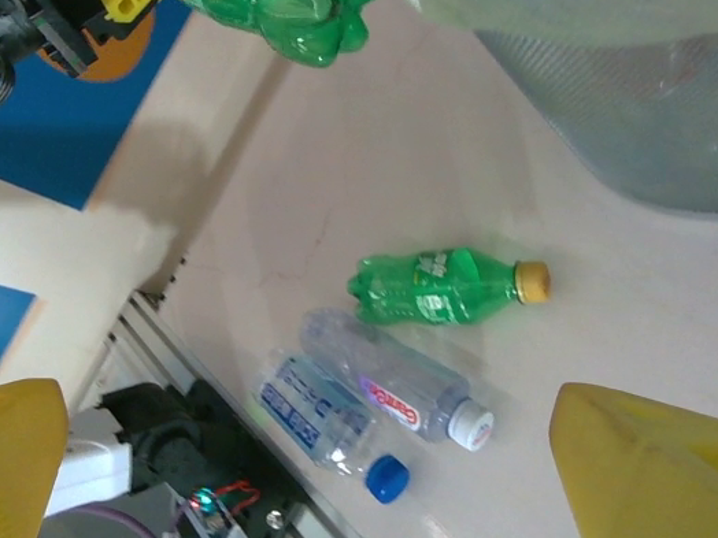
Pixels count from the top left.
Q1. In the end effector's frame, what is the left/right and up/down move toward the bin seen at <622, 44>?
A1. right by 12 centimetres, then up by 4 centimetres

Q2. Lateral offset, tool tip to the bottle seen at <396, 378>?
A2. right by 7 centimetres

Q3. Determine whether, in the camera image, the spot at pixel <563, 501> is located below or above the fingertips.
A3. below

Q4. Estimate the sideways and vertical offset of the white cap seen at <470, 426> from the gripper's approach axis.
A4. right by 12 centimetres, then down by 23 centimetres

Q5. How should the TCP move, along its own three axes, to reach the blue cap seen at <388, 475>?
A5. right by 6 centimetres, then down by 28 centimetres, then forward by 20 centimetres

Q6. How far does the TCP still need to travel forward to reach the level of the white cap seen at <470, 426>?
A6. about 20 centimetres

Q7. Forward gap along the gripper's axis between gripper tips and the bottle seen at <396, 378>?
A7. about 25 centimetres

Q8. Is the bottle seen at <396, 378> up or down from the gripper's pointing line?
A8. down

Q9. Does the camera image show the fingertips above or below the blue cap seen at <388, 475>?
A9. above

